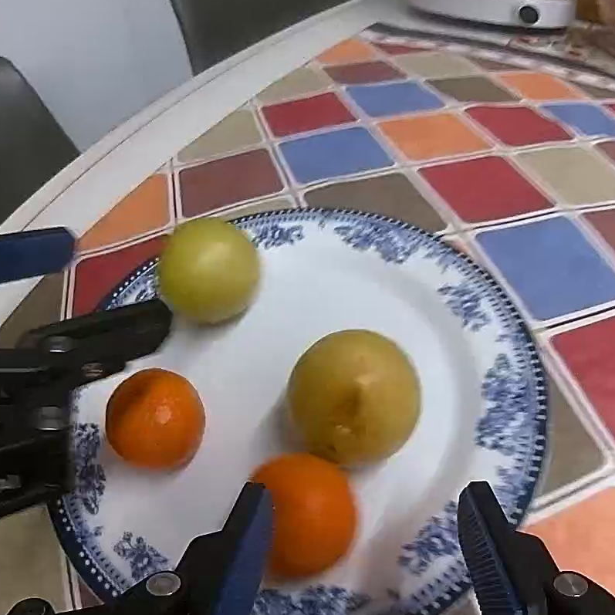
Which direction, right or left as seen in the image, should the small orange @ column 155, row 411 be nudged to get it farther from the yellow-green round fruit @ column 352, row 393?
Left
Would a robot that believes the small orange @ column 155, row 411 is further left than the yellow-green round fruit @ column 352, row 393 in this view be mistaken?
No
